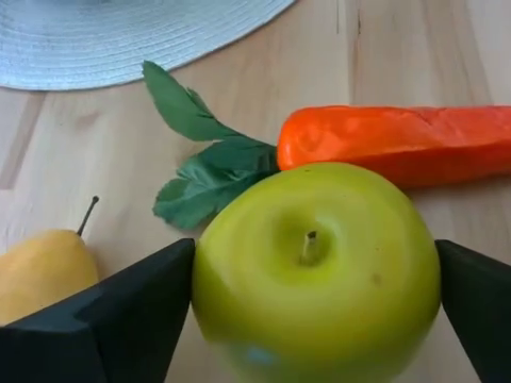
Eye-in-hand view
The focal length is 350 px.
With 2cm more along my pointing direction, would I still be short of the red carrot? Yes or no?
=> yes
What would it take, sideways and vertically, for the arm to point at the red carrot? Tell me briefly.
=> That's 5.3cm right and 2.5cm up.
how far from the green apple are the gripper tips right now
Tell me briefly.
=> Something like 2.0cm.
